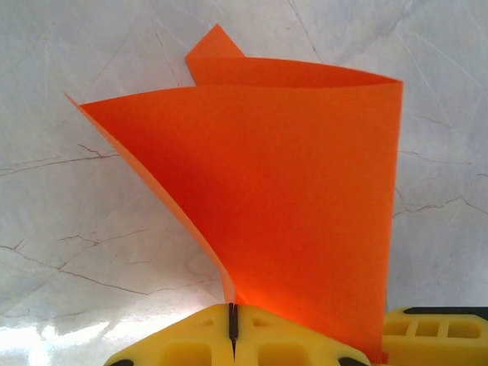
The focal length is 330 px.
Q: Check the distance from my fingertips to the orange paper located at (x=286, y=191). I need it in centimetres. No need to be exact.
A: 4 cm.
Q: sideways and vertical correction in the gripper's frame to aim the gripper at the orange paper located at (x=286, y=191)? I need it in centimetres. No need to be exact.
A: Right: 2 cm, up: 3 cm.
